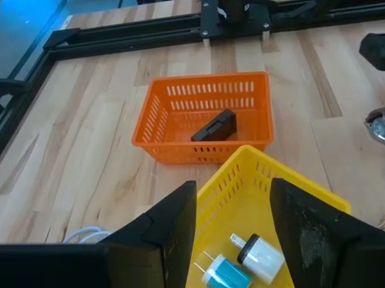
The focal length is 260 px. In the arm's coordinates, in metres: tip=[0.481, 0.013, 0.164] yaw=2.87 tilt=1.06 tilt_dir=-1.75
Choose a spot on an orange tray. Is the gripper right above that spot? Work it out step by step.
Orange tray: pixel (161, 98)
Spot straight below the gripper: (252, 276)
Gap right in the image ≈ -0.101 m
Gap up in the image ≈ 0.225 m
Image right, in the arm's axes = (cos(yaw), sin(yaw)) = (cos(2.87), sin(2.87)) = (-0.963, 0.268)
Image up, in the arm's axes = (-sin(yaw), cos(yaw)) = (-0.268, -0.963)
Move = gap right · image right + gap up · image up = -0.101 · (-0.963, 0.268) + 0.225 · (-0.268, -0.963) = (0.037, -0.244) m
New position = tip + move = (0.481, 0.013) + (0.037, -0.244) = (0.518, -0.231) m
Length of the move = √(0.037² + (-0.244)²) = 0.247 m
Lined up (within 0.02 m)? 0.247 ≥ 0.02, so no
